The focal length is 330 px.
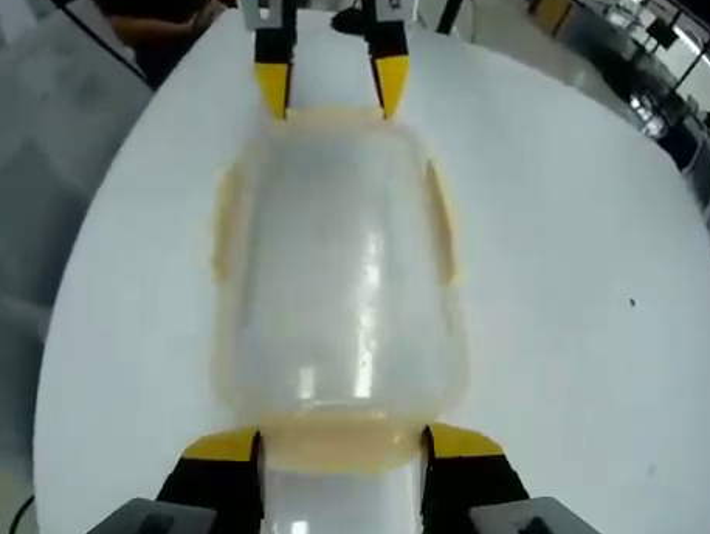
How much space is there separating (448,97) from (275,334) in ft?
1.196

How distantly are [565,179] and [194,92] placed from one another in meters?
0.466

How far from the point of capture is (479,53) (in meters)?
0.476

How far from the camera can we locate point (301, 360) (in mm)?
176

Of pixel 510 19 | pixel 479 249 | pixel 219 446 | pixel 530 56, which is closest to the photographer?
pixel 219 446

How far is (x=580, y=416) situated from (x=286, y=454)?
10.48 inches

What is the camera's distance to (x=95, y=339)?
0.184 meters

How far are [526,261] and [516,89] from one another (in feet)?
1.133

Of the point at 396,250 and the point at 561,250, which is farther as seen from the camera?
the point at 561,250

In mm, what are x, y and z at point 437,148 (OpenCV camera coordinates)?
(87, -124, 321)

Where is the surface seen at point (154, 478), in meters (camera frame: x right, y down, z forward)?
(-0.132, 0.141, 0.154)

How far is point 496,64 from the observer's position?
0.470 m

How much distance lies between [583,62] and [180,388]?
15.858 ft

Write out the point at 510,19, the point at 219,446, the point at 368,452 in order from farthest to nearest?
the point at 510,19, the point at 368,452, the point at 219,446

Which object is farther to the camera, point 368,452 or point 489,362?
point 489,362

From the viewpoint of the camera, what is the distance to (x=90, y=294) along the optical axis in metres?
0.196

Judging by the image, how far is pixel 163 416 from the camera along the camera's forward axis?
175mm

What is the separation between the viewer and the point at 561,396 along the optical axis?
22.9 cm

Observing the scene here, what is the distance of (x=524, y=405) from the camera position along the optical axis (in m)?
0.220

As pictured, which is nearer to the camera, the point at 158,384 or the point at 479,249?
the point at 158,384

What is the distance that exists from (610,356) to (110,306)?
45.7 centimetres

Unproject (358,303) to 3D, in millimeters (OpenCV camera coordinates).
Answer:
(2, 22, 196)

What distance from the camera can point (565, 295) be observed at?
0.273 metres
